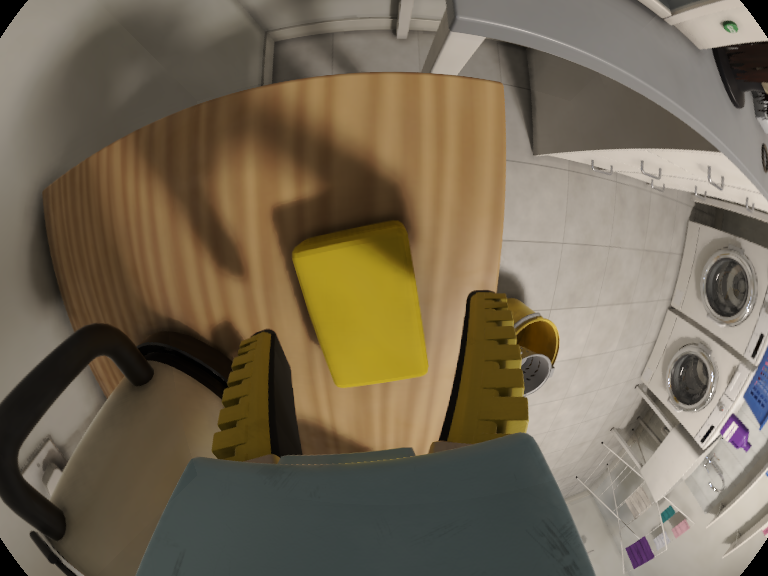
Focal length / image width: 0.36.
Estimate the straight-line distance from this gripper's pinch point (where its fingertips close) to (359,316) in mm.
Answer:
21

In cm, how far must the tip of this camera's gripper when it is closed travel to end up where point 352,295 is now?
2.7

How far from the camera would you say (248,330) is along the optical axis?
0.19 metres

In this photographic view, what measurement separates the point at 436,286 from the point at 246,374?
0.420 ft

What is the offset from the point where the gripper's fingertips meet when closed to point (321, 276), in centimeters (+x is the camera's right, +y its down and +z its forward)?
(-2.8, -3.1, 0.8)

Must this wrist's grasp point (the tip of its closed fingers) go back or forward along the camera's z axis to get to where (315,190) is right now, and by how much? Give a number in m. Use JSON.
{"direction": "forward", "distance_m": 0.020}

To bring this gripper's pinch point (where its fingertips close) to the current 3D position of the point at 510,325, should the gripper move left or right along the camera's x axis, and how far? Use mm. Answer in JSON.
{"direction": "right", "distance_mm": 55}

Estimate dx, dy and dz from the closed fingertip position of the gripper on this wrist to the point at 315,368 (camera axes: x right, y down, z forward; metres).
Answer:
(-0.048, 0.038, 0.067)

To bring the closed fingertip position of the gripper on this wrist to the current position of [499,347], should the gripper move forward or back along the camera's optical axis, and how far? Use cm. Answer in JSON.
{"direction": "back", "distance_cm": 5.4}

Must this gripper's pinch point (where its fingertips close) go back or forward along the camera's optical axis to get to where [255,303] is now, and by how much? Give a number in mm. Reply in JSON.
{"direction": "forward", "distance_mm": 47}

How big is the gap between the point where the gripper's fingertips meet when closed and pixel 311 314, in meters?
0.04

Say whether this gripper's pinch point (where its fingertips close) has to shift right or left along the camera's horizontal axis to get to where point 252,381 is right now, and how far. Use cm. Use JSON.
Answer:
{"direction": "left", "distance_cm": 4.4}

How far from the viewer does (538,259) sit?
108.4 cm

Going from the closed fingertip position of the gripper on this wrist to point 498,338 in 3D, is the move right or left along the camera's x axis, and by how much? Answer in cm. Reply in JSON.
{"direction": "right", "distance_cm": 4.6}

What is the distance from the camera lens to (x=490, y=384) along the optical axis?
0.229ft

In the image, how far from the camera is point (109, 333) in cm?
11.5

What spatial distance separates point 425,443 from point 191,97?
781 millimetres

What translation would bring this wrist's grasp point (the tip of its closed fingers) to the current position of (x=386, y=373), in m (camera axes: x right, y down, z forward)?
(0.008, 0.029, 0.032)

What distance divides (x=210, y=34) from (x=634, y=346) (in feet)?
8.37

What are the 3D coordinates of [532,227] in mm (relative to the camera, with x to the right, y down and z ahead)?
(627, -256, 1032)
